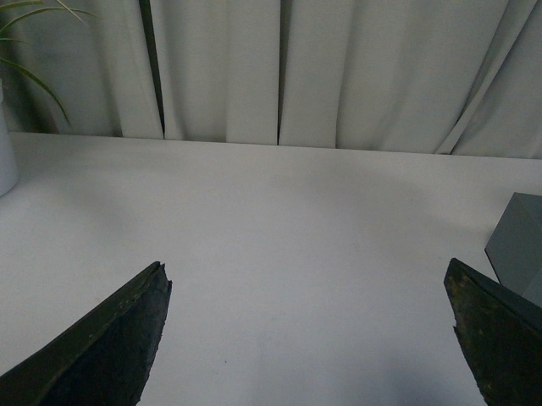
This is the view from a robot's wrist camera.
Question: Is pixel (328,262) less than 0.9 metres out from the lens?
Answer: Yes

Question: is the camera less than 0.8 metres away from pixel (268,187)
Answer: Yes

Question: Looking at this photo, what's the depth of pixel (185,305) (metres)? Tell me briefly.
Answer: About 0.335 metres.

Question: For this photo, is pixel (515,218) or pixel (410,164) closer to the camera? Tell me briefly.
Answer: Pixel (515,218), I think.

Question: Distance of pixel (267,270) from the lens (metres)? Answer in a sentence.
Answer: It's about 0.376 metres away.

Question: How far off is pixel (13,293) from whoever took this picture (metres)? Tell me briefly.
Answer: 0.335 metres, roughly.

